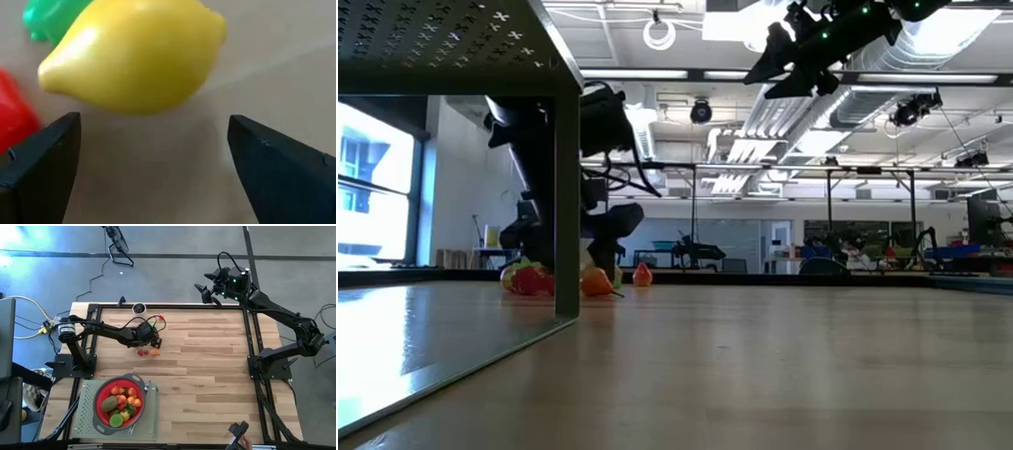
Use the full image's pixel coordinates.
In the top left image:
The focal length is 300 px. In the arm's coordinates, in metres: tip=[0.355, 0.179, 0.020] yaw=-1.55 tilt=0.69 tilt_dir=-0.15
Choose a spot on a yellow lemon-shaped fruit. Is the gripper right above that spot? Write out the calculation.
Yellow lemon-shaped fruit: at (134, 46)
Going straight down, the gripper lands at: (149, 134)
Offset right in the image: about -0.014 m
Offset up in the image: about 0.018 m
Image right, in the arm's axes = (cos(yaw), sin(yaw)) = (cos(-1.55), sin(-1.55)) = (0.021, -1.000)
Image up, in the arm's axes = (-sin(yaw), cos(yaw)) = (1.000, 0.021)
Move = offset right * image right + offset up * image up = -0.014 * (0.021, -1.000) + 0.018 * (1.000, 0.021) = (0.018, 0.014) m
New position = tip + move = (0.355, 0.179) + (0.018, 0.014) = (0.373, 0.193) m
Length of the move = sqrt(0.018^2 + 0.014^2) = 0.023 m
Lined up (within 0.02 m)? 0.023 >= 0.02, so no
